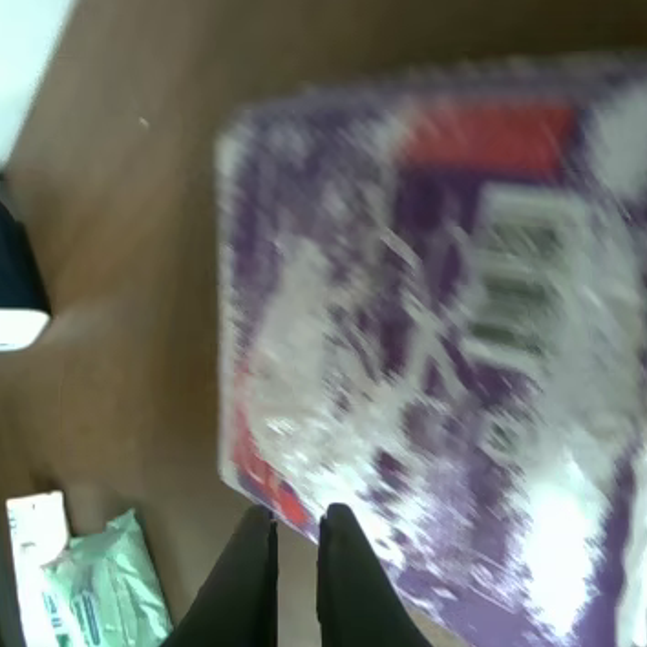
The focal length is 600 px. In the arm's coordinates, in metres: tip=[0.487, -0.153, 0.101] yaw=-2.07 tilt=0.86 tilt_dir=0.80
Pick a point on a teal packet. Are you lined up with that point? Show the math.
Teal packet: at (103, 598)
Spot straight below the gripper: (581, 385)
Error right in the image ≈ -0.262 m
Error up in the image ≈ -0.207 m
Image right, in the arm's axes = (cos(yaw), sin(yaw)) = (cos(-2.07), sin(-2.07)) = (-0.479, -0.878)
Image up, in the arm's axes = (-sin(yaw), cos(yaw)) = (0.878, -0.479)
Move = error right × image right + error up × image up = -0.262 × (-0.479, -0.878) + (-0.207) × (0.878, -0.479) = (-0.056, 0.329) m
New position = tip + move = (0.487, -0.153) + (-0.056, 0.329) = (0.431, 0.176) m
Distance to move = √((-0.056)² + 0.329²) = 0.334 m
Lined up (within 0.02 m)? 0.334 ≥ 0.02, so no
